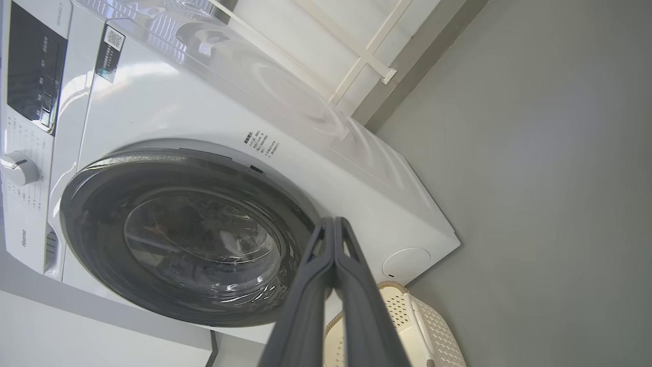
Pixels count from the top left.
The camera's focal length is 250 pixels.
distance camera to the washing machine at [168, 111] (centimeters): 33.2
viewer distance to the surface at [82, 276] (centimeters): 49.1
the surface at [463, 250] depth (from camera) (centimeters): 50.8
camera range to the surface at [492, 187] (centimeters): 52.1
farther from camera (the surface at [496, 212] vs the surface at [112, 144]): surface at [496, 212]
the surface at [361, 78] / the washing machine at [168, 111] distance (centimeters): 89.1
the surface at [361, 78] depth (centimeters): 106.2
